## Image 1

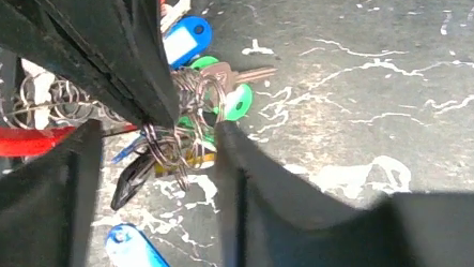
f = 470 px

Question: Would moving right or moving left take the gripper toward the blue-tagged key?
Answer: left

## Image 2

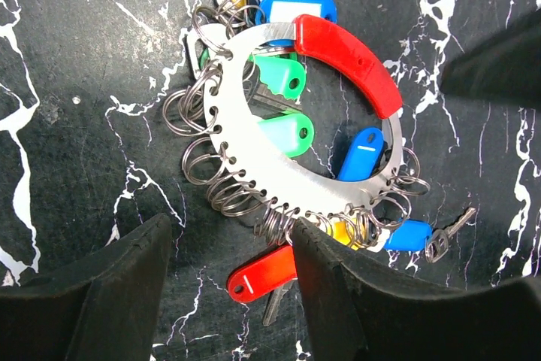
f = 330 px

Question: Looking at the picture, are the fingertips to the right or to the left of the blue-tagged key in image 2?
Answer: left

